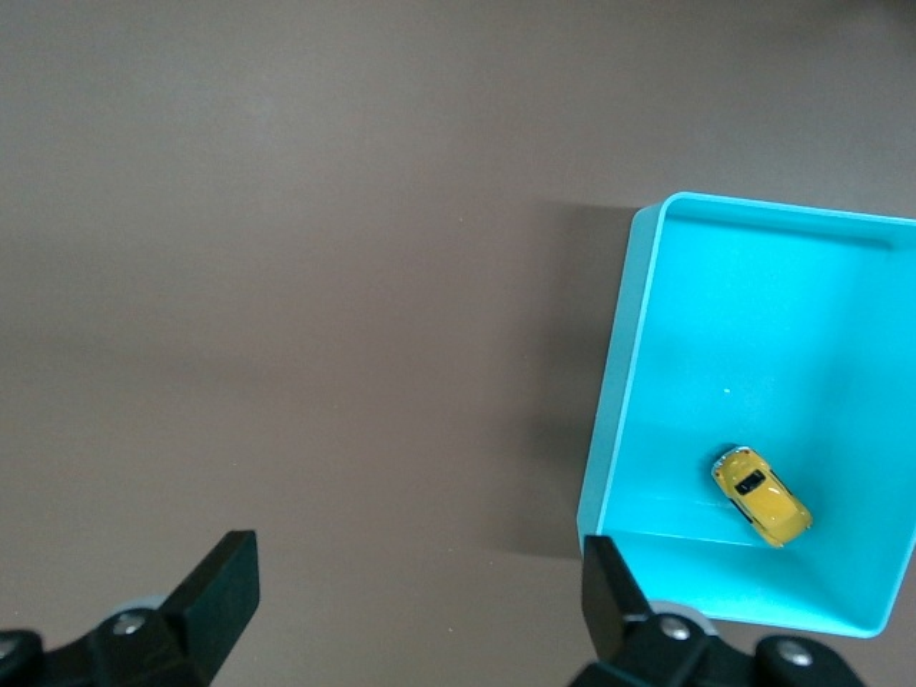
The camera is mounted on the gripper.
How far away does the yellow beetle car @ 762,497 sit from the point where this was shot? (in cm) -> 48 cm
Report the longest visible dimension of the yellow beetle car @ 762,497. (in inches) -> 4 in
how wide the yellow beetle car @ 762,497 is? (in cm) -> 4 cm
